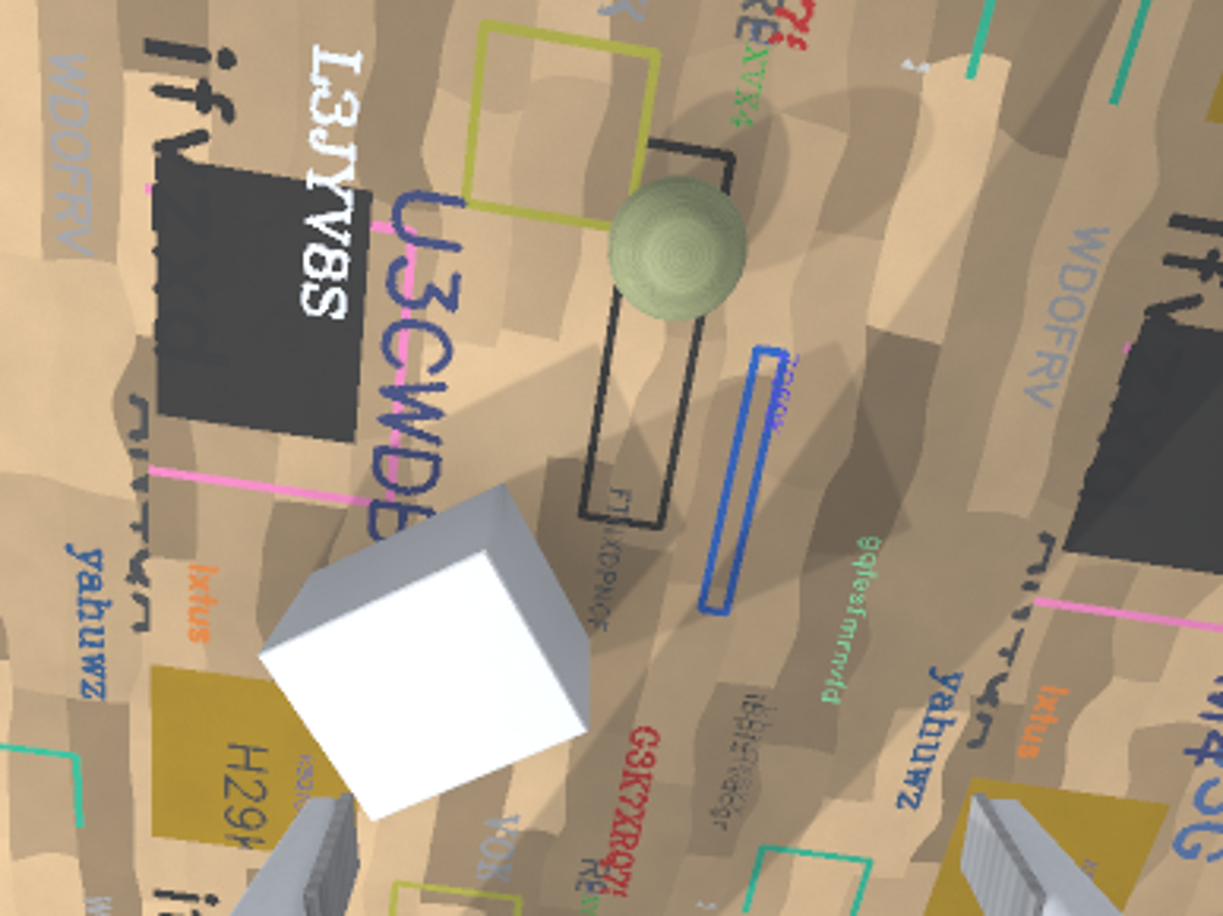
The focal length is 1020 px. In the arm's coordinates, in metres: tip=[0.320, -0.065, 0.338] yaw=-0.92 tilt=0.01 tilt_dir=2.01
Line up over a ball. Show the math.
Ball: at (677, 247)
Going straight down, the gripper lands at: (620, 391)
Error right in the picture ≈ 0.015 m
Error up in the picture ≈ 0.051 m
Picture right, in the arm's axes = (cos(yaw), sin(yaw)) = (cos(-0.92), sin(-0.92)) = (0.606, -0.796)
Picture up, in the arm's axes = (-sin(yaw), cos(yaw)) = (0.796, 0.606)
Move = error right × picture right + error up × picture up = 0.015 × (0.606, -0.796) + 0.051 × (0.796, 0.606) = (0.050, 0.019) m
Goal = tip + move = (0.320, -0.065) + (0.050, 0.019) = (0.370, -0.046) m
Distance to move = √(0.050² + 0.019²) = 0.053 m
Lined up to begin with (within 0.02 m)? 0.053 ≥ 0.02, so no
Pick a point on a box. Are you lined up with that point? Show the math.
Box: at (434, 655)
Going straight down, the gripper lands at: (620, 391)
Error right in the picture ≈ -0.057 m
Error up in the picture ≈ -0.068 m
Picture right, in the arm's axes = (cos(yaw), sin(yaw)) = (cos(-0.92), sin(-0.92)) = (0.606, -0.796)
Picture up, in the arm's axes = (-sin(yaw), cos(yaw)) = (0.796, 0.606)
Move = error right × picture right + error up × picture up = -0.057 × (0.606, -0.796) + (-0.068) × (0.796, 0.606) = (-0.089, 0.004) m
Goal = tip + move = (0.320, -0.065) + (-0.089, 0.004) = (0.231, -0.061) m
Distance to move = √((-0.089)² + 0.004²) = 0.089 m
Lined up (within 0.02 m)? 0.089 ≥ 0.02, so no
